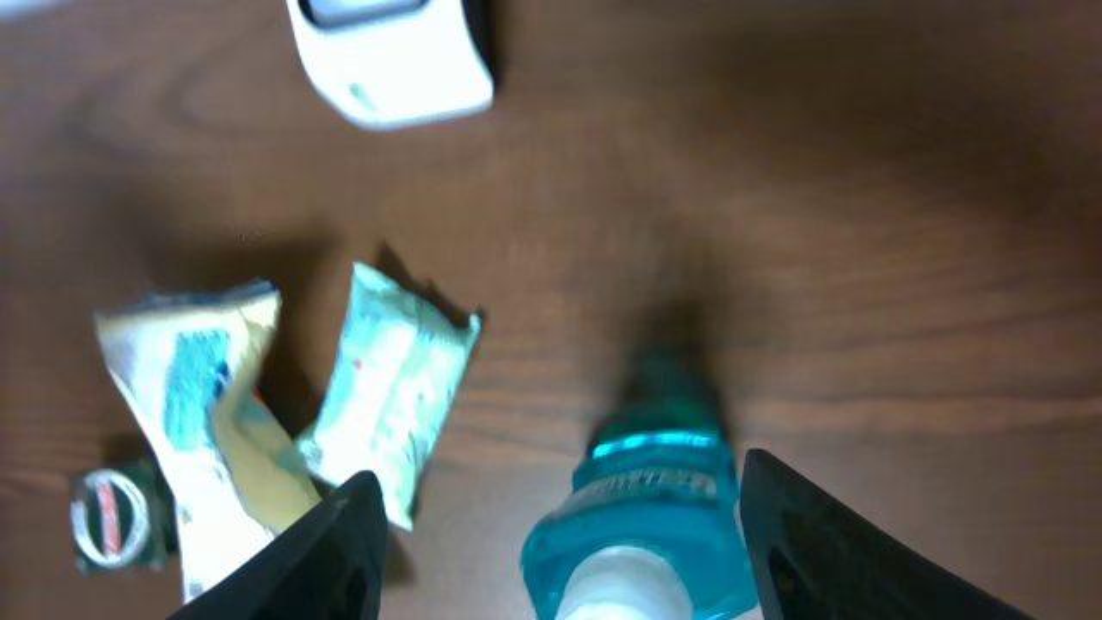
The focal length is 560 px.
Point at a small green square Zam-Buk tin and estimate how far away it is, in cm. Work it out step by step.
Pixel: (121, 505)
Edge pixels: (117, 468), (125, 567)
Apparent span = sqrt((125 - 117)^2 + (567 - 468)^2) = 99 px
Real span: about 5.9 cm
Depth = focal length * real span / apparent span = 560 * 5.9 / 99 = 33.4 cm
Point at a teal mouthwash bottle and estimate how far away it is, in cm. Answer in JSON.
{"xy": [632, 557], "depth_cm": 13.9}
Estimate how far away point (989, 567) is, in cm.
24.8
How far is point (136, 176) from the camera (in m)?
0.374
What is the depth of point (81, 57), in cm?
39.0
